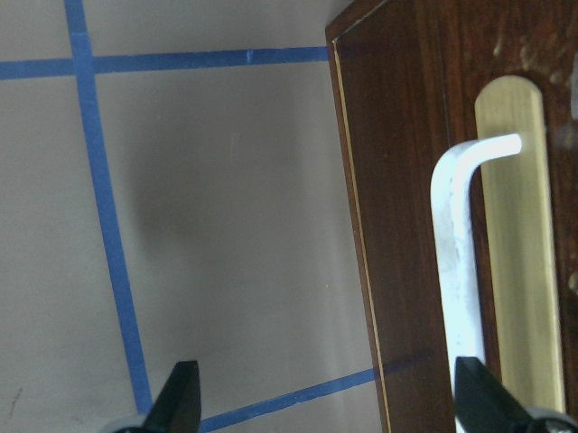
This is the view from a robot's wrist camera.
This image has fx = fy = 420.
Guess how far point (247, 134) is from the lens. Measure in inches. Round it. 11 in
Guess how far the pale handle at (455, 271) is from the lens. Measure in inches. Round it. 6 in
Guess how far point (535, 313) is from the lens. Measure in inches. Round it. 6 in
Guess how far point (552, 47) is from the lens. Measure in inches. Round it. 5 in
